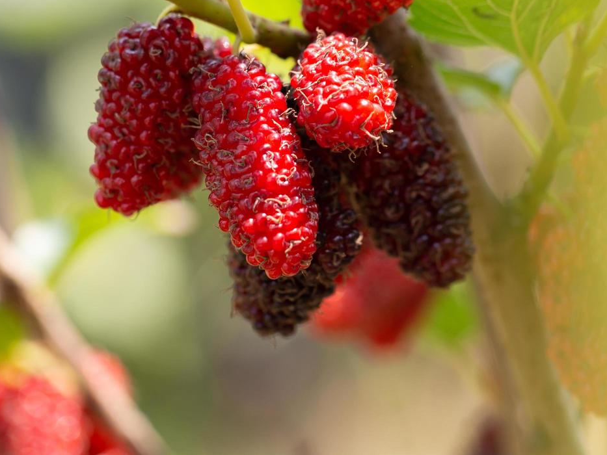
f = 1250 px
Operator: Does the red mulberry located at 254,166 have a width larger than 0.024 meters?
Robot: no
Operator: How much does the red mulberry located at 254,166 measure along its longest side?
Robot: Maybe 0.026 meters.
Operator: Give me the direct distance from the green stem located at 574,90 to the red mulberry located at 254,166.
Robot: Estimated: 0.049 meters.
